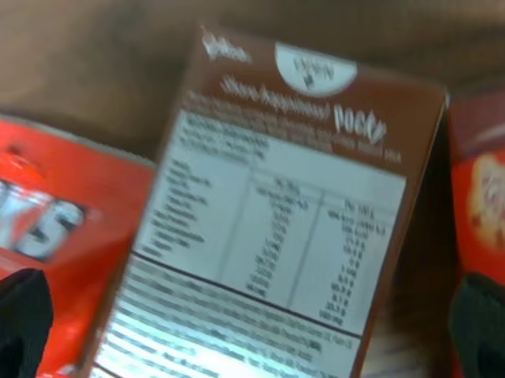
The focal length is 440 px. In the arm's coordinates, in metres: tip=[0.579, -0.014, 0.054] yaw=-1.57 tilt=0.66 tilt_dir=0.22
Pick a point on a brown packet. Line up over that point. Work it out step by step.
Brown packet: pixel (302, 131)
Spot straight below the gripper: (262, 276)
Offset right in the image: about 0.012 m
Offset up in the image: about 0.043 m
Image right, in the arm's axes = (cos(yaw), sin(yaw)) = (cos(-1.57), sin(-1.57)) = (0.001, -1.000)
Image up, in the arm's axes = (-sin(yaw), cos(yaw)) = (1.000, 0.001)
Move = offset right * image right + offset up * image up = 0.012 * (0.001, -1.000) + 0.043 * (1.000, 0.001) = (0.043, -0.012) m
Target = tip + move = (0.579, -0.014) + (0.043, -0.012) = (0.622, -0.026) m
Distance to move = sqrt(0.043^2 + (-0.012)^2) = 0.045 m
Lined up before the move (within 0.02 m)? 0.045 >= 0.02, so no
